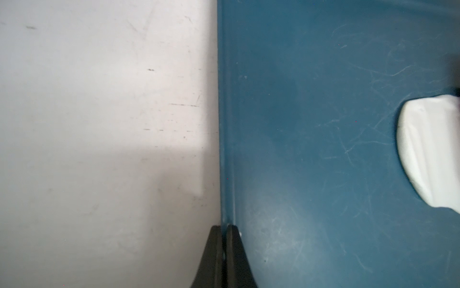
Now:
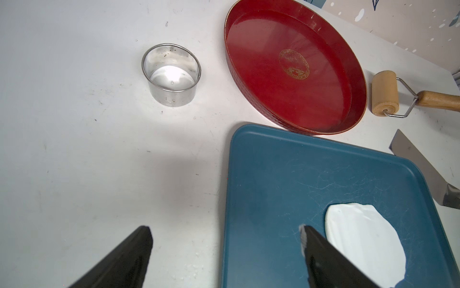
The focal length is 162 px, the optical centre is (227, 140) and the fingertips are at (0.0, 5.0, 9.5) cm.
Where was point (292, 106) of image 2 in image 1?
out of view
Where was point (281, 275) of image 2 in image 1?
[326, 216]
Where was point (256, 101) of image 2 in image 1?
out of view
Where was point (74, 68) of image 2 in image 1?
out of view
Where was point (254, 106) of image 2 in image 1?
out of view
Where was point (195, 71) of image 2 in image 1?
out of view
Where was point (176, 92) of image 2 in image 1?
out of view
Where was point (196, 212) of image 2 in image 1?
[161, 138]
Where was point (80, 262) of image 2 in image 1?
out of view
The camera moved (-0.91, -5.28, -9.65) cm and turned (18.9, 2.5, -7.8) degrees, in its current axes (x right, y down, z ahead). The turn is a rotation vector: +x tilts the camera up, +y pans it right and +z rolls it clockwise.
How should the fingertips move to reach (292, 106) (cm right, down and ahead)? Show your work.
Match in image 1: out of view, so can't triangulate
Depth ≈ 28.2 cm
Right of the camera ≈ 11.4 cm
Down from the camera ≈ -5.6 cm
Offset = (right, down, depth) - fingertips = (11.4, -5.6, 28.2) - (0.0, 5.0, 9.5) = (11.4, -10.6, 18.7) cm
Between the fingers? no
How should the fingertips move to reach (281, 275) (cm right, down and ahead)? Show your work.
Match in image 1: (326, 216)
Lens distortion: small
Corrected for the turn = (326, 216) rotated by (-18.9, -2.5, 7.8) degrees = (324, 310)
Parallax in x = 324 - 281 = 43 px
Pixels from centre = 324 - 227 = 97 px
Depth = (focal length · move right - pixels from centre · move ahead) / parallax = (162 · (-0.91) - 97 · (-9.65)) / 43 = (-147.42 - (-936.05)) / 43 = 788.63 / 43 = 18.3 cm
Right of the camera ≈ 6.2 cm
Down from the camera ≈ 14.3 cm
Offset = (right, down, depth) - fingertips = (6.2, 14.3, 18.3) - (0.0, 5.0, 9.5) = (6.2, 9.3, 8.8) cm
Between the fingers? no
